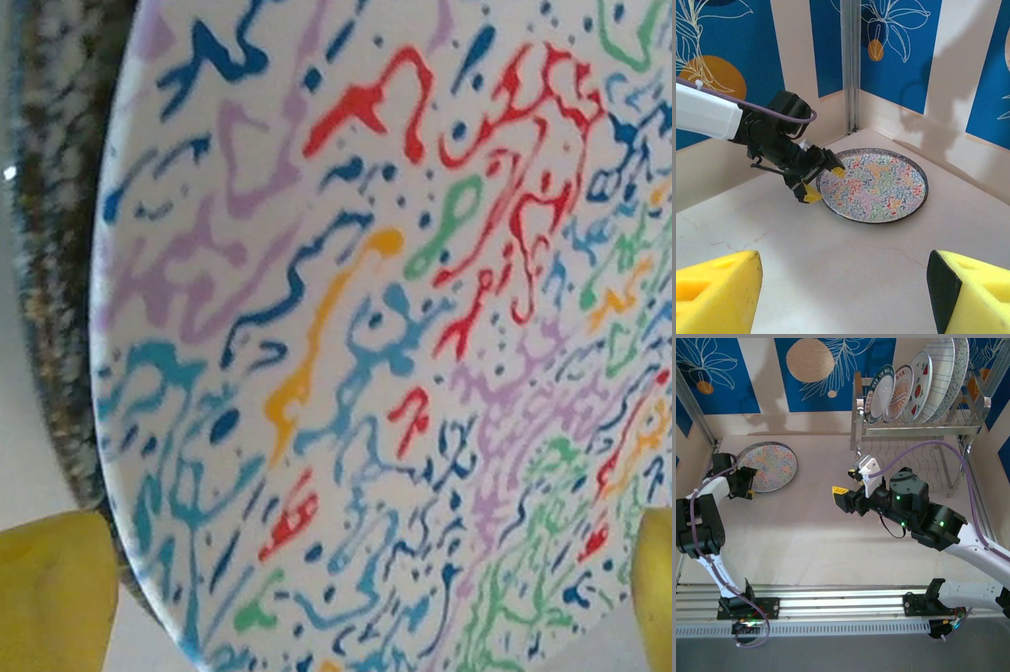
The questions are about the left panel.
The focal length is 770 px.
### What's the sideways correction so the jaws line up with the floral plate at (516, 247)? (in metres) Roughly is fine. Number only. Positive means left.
-0.03

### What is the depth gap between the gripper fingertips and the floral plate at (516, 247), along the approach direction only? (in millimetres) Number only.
58

